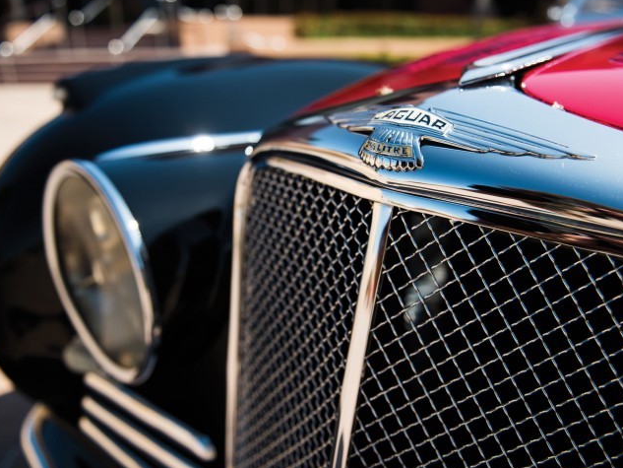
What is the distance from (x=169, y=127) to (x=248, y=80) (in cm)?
38

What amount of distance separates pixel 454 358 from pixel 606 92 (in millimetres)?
553

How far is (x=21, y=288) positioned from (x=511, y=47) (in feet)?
4.79

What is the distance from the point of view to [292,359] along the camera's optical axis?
137 cm

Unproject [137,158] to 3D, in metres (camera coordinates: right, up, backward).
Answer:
(-0.46, 0.20, -1.56)

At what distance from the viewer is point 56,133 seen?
1757 mm

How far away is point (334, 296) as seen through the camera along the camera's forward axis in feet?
4.16

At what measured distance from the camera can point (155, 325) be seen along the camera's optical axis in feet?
4.72

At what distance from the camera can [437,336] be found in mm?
1197

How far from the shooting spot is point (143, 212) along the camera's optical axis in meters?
1.46

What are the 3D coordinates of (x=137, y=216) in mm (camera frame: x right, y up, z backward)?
(-430, 44, -1450)

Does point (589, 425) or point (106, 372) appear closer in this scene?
point (589, 425)

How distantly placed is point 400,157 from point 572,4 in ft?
8.81

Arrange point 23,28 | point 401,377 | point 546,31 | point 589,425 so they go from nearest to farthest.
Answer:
point 589,425
point 401,377
point 546,31
point 23,28

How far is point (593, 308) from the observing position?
90 cm

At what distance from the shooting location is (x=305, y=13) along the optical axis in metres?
20.6

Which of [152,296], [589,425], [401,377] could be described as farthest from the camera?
[152,296]

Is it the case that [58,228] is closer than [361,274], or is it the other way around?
[361,274]

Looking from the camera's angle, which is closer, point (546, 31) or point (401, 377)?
point (401, 377)

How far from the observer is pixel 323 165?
3.78 ft

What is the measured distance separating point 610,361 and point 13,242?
4.93ft

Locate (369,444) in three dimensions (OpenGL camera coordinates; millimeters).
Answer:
(118, -427, -1205)

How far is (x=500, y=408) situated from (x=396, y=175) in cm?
44
